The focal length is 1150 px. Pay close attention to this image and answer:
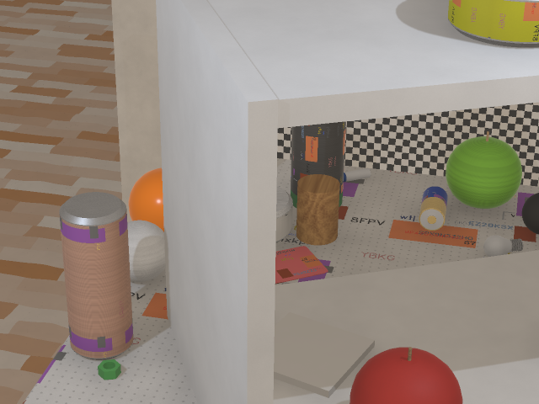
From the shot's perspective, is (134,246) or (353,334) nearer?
(353,334)

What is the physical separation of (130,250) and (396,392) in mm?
335

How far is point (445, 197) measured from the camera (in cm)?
117.6

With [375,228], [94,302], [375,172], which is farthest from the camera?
[375,172]

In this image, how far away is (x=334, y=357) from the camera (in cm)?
91.9

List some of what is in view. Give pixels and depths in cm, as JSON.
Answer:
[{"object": "nut", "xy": [109, 369], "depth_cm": 92.5}, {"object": "cylinder", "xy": [317, 209], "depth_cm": 110.8}]

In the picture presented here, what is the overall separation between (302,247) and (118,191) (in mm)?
2004

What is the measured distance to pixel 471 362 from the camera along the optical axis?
0.926 metres

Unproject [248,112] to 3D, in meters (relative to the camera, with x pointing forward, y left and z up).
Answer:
(0.622, 0.012, 0.049)

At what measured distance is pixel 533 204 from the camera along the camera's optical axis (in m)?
1.131

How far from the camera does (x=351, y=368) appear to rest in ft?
2.984

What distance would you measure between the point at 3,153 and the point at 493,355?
8.337ft

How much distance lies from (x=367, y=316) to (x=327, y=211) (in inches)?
6.18

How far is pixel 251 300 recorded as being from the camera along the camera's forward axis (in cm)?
67.8

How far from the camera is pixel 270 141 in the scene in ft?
2.079

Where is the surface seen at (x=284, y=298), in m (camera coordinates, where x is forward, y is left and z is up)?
(1.008, -0.013, -0.085)

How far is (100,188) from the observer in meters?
3.088

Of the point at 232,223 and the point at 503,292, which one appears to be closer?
the point at 232,223
